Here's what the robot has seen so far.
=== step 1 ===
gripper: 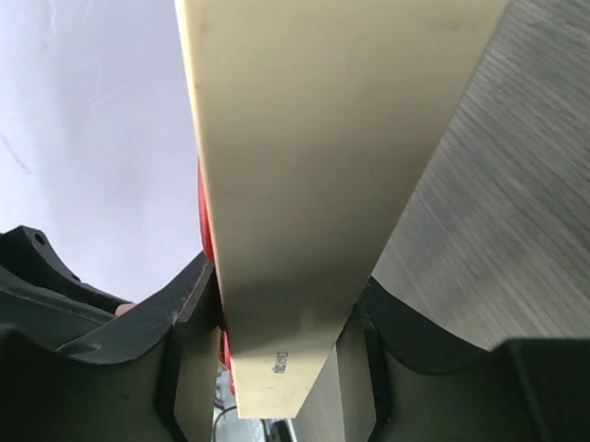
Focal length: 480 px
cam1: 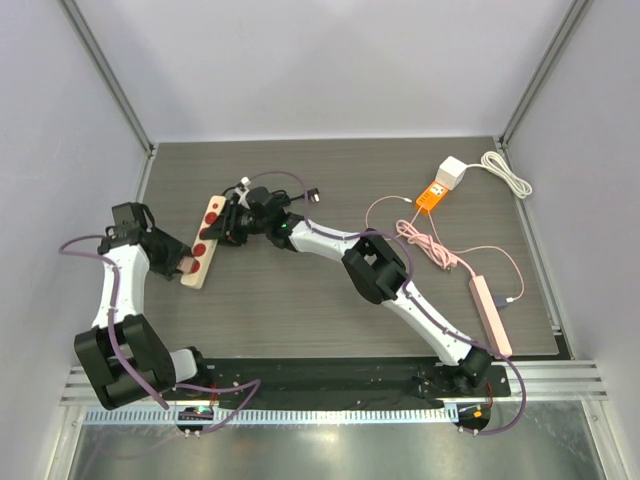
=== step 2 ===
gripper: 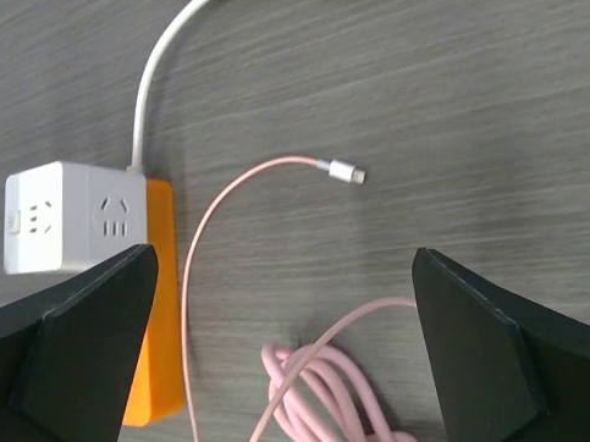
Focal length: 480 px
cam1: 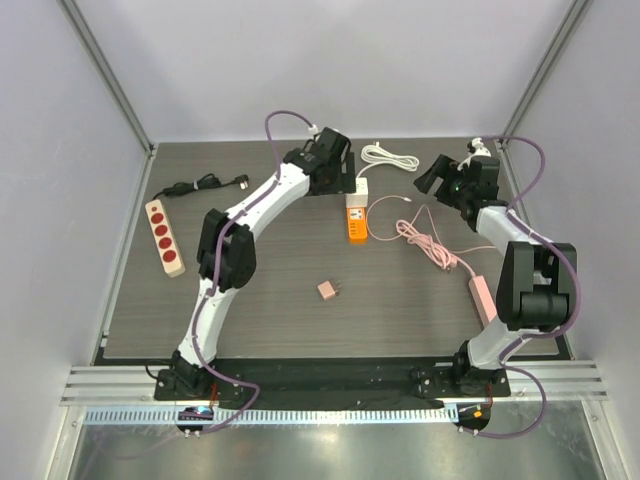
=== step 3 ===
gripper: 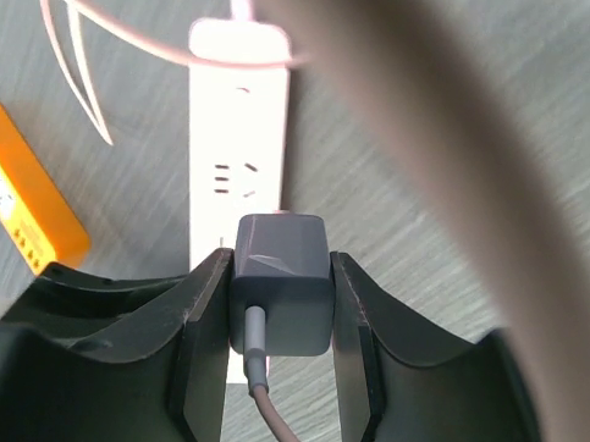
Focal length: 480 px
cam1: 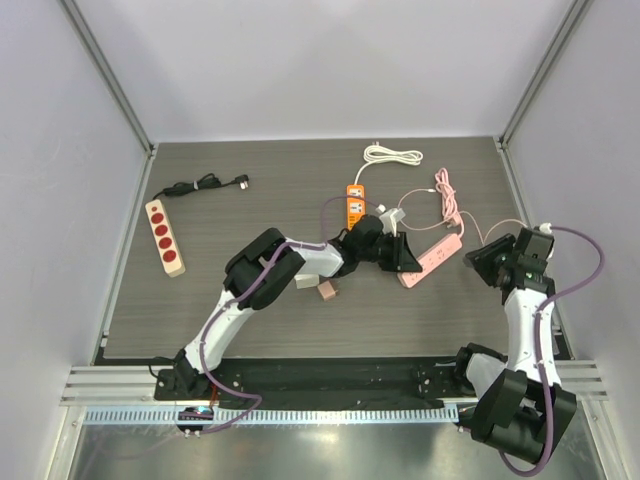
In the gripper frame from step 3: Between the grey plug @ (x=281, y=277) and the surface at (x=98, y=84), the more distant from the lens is the surface at (x=98, y=84).
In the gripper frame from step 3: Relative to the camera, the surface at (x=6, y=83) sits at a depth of 392 mm.
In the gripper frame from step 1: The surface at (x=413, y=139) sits 61 mm from the camera.
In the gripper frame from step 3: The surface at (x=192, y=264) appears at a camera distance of 263 mm.
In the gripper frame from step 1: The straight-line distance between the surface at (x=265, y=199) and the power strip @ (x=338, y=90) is 22 mm.
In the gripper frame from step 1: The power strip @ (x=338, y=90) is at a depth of 53 mm.
